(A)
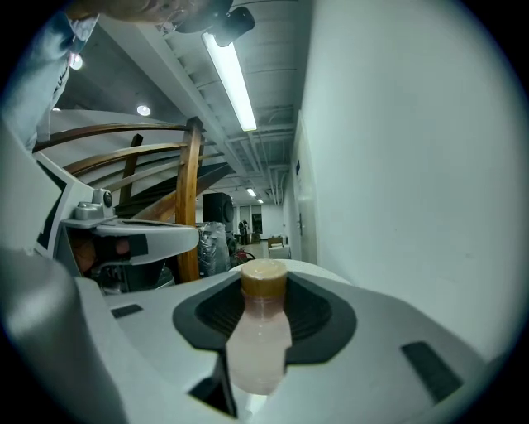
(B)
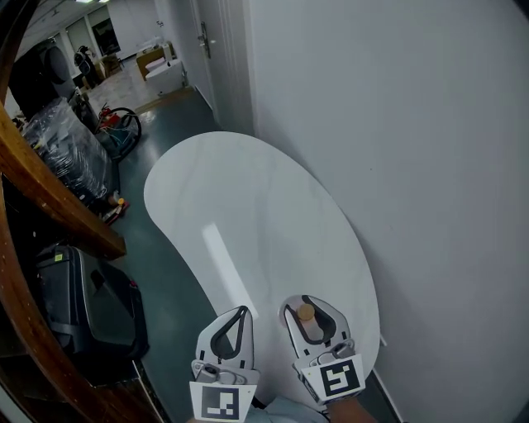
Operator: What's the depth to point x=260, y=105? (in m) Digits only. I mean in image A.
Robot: 1.24
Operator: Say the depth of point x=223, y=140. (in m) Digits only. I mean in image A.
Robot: 1.56
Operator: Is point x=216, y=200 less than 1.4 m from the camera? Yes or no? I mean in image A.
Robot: No
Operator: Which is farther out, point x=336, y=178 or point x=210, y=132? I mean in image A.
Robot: point x=210, y=132
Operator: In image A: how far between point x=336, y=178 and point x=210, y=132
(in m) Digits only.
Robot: 1.53
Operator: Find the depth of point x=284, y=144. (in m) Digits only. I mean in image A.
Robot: 1.87
